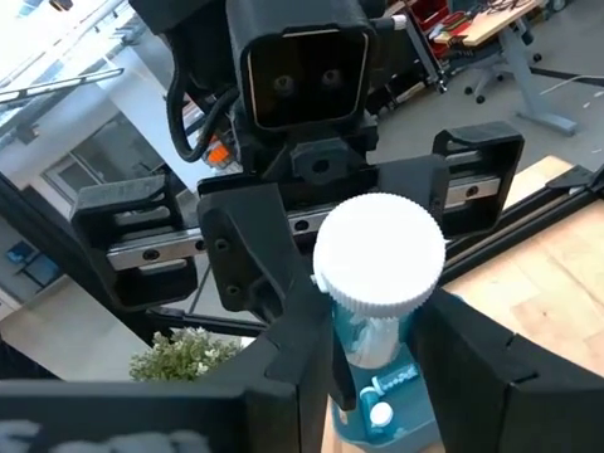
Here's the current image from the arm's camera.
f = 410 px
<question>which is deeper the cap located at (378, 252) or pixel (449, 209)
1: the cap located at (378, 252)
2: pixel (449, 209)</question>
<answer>2: pixel (449, 209)</answer>
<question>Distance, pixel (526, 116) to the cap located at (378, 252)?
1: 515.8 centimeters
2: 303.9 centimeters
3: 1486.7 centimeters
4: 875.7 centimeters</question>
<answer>2: 303.9 centimeters</answer>
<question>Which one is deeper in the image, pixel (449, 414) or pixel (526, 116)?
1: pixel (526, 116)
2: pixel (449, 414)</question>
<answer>1: pixel (526, 116)</answer>
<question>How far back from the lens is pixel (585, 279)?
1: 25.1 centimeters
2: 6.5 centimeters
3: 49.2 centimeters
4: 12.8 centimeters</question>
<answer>3: 49.2 centimeters</answer>
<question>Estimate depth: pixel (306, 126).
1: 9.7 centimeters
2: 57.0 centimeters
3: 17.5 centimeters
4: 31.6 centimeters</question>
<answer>3: 17.5 centimeters</answer>
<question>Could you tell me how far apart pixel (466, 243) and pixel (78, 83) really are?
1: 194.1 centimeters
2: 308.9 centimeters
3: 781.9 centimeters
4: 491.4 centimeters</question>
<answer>4: 491.4 centimeters</answer>
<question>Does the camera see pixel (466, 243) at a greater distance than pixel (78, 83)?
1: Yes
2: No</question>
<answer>2: No</answer>
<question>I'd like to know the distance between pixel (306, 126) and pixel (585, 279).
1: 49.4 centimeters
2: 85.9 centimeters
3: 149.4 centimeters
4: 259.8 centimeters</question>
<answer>1: 49.4 centimeters</answer>
